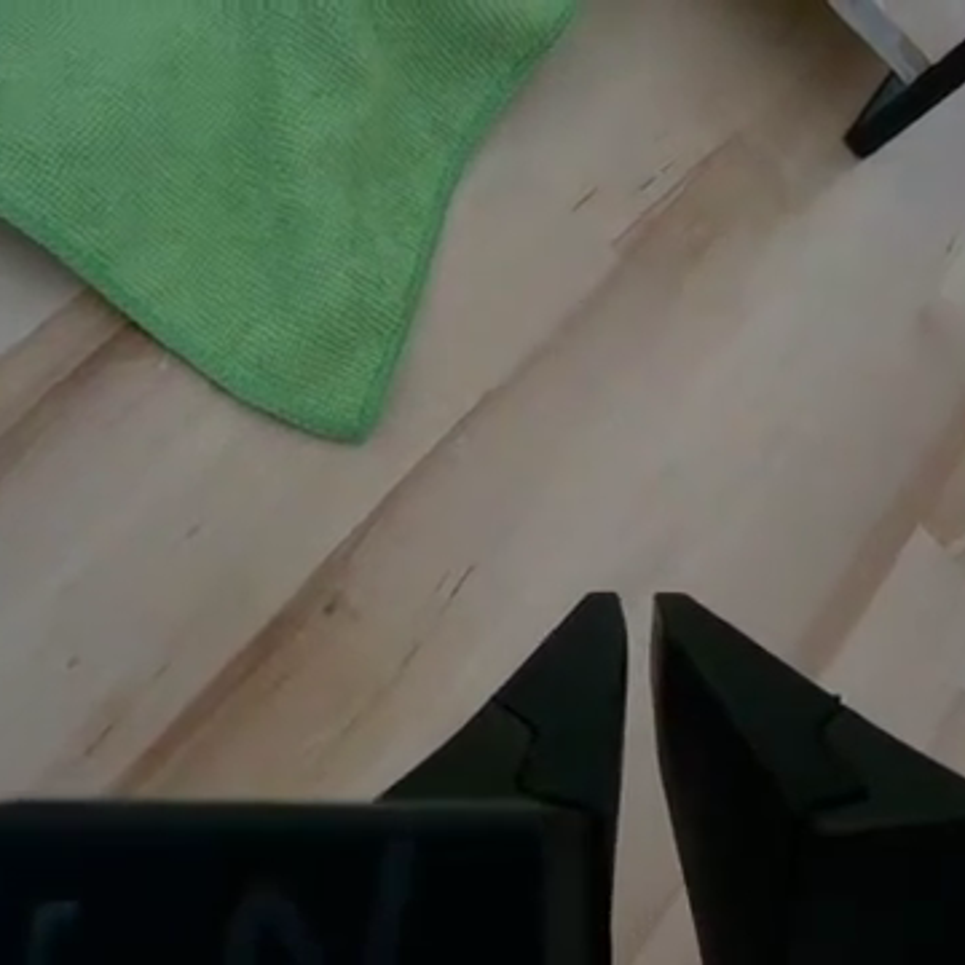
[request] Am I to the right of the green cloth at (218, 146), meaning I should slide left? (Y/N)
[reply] Y
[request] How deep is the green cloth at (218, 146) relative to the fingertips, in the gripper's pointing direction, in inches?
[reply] For the fingertips to be even with the green cloth at (218, 146), the arm must advance 6.1 inches.
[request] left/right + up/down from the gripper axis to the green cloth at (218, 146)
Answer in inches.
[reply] To line the gripper up with the green cloth at (218, 146) in its own frame, it should move 4.1 inches left and 2.5 inches up.
